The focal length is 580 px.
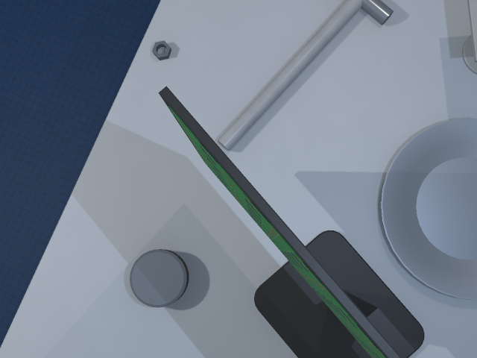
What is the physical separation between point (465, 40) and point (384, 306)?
1.422ft

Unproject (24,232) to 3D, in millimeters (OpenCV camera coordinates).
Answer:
(-582, 145, 1573)

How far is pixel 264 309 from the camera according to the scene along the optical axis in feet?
2.828

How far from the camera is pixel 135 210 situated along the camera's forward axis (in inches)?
35.33

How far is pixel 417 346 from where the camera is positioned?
2.779ft

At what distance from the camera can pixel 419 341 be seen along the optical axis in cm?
84.8

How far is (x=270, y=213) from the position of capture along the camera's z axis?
41.9 cm

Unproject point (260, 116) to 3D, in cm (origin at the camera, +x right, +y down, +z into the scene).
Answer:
(3.4, -9.6, 89.3)

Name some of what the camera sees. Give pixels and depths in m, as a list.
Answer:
- can [159,277]: 0.849 m

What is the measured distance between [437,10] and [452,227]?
344mm

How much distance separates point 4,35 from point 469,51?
128.3 centimetres

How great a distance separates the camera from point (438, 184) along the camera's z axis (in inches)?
34.63

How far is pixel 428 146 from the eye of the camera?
87.6 cm

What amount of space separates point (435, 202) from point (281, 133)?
25.7cm

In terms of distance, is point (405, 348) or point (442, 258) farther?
point (442, 258)

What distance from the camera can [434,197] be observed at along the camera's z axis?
0.878 m

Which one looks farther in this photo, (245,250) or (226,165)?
(245,250)

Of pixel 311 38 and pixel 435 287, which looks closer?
pixel 435 287
